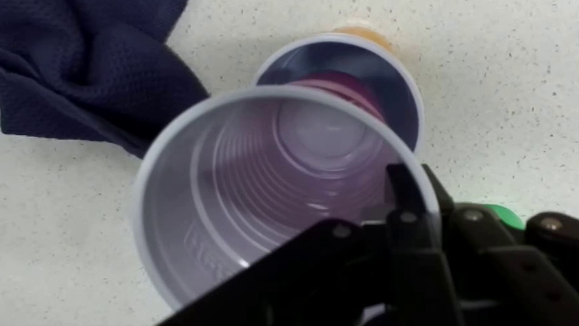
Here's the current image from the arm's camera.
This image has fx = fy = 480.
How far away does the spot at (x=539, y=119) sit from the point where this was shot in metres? That's 0.343 metres.
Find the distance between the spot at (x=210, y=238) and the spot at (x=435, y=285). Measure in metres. 0.098 metres or so.
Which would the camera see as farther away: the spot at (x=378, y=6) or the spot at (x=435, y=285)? That would be the spot at (x=378, y=6).
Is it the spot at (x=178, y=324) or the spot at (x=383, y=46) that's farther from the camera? The spot at (x=383, y=46), I'd say.
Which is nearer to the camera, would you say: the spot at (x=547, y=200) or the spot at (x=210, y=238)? The spot at (x=210, y=238), I think.
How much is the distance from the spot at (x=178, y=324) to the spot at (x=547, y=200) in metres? About 0.353 metres apart.
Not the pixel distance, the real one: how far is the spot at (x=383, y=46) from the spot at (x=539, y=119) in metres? roughly 0.127 metres
